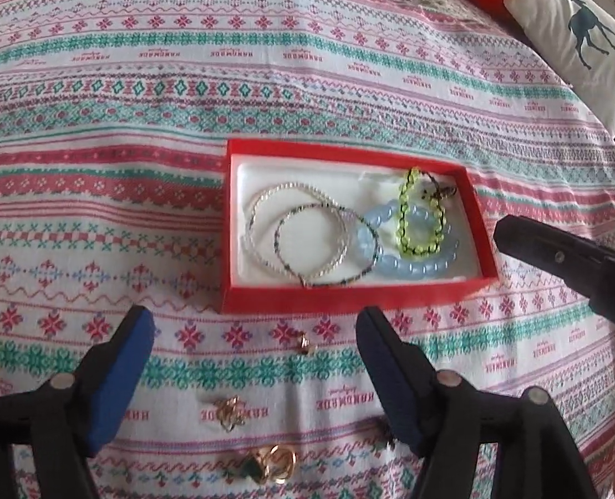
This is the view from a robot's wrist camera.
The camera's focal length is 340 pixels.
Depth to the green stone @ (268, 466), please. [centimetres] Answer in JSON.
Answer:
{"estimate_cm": 16.8}
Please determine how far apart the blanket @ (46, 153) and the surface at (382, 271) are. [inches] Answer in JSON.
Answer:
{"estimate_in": 9.9}
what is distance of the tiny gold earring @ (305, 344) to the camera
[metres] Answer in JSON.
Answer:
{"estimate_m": 0.206}
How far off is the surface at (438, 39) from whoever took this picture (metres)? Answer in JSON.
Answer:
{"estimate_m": 0.385}
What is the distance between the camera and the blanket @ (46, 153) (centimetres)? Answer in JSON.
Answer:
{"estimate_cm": 19.2}
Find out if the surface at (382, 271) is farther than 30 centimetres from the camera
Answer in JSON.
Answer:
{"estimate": false}
